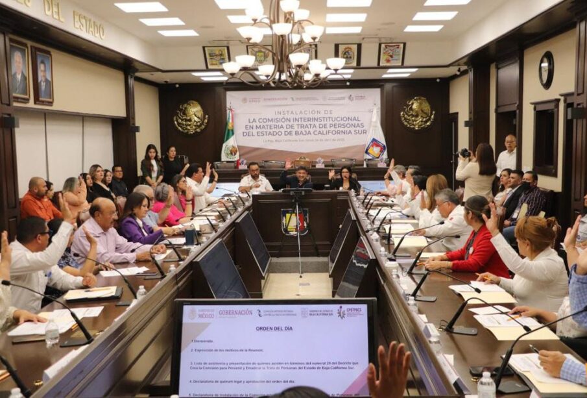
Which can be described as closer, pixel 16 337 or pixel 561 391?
pixel 561 391

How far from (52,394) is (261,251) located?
479 centimetres

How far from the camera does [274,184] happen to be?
11320mm

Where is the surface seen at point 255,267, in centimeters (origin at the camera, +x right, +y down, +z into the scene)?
(-37, 66, 565)

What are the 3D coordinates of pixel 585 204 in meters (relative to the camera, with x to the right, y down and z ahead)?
(2.84, 0.06, 5.75)

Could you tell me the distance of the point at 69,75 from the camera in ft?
27.2

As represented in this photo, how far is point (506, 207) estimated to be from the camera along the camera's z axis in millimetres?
6984

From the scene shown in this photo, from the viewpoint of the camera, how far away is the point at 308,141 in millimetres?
13766

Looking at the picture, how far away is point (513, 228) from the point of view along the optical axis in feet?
20.8

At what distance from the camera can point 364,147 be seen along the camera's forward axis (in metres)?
13.8

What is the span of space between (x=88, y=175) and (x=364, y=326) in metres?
7.23

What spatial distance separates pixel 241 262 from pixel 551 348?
364cm

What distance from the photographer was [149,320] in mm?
2439

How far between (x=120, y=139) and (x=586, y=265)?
9.31 meters

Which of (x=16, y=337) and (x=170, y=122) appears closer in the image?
(x=16, y=337)

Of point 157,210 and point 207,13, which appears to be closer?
point 157,210

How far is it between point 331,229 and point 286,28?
2488 millimetres

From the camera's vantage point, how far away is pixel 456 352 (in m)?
2.25

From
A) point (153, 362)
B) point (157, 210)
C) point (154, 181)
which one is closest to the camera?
point (153, 362)

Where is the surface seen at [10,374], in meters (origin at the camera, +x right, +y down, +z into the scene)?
(-0.89, 0.55, 1.86)

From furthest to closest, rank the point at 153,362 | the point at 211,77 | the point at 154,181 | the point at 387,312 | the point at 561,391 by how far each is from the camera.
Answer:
the point at 211,77 > the point at 154,181 > the point at 387,312 > the point at 153,362 > the point at 561,391

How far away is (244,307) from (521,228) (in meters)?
1.86

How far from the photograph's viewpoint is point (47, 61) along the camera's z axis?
7.57m
